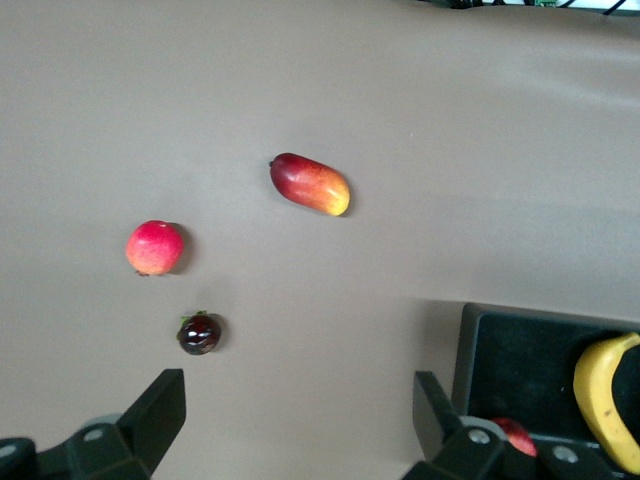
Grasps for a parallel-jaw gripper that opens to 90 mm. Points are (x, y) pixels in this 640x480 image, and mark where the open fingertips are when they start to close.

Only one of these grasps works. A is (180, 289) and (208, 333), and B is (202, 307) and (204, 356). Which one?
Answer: B

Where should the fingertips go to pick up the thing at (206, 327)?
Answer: [[188, 310], [216, 354]]

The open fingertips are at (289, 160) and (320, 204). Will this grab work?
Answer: No

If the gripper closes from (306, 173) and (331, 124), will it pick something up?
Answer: No

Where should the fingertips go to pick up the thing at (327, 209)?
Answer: [[300, 212], [319, 155]]

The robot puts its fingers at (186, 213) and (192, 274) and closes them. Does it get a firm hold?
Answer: No

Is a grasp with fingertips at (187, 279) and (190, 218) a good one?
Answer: No

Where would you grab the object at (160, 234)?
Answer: [[153, 216], [161, 277]]

